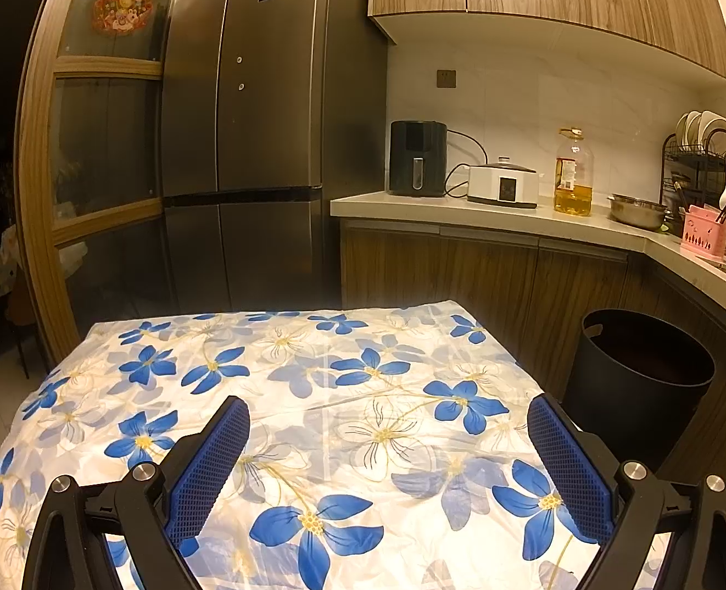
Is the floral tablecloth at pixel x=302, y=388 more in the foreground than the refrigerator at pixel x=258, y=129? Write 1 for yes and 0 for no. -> 1
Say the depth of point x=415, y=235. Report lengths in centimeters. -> approximately 99.9 cm
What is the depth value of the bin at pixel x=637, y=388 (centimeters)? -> approximately 27.6 cm
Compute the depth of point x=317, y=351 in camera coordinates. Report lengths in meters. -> approximately 0.475 m
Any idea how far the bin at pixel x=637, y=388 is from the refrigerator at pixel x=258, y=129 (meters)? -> approximately 1.070 m
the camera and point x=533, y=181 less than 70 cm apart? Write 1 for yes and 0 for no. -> 0
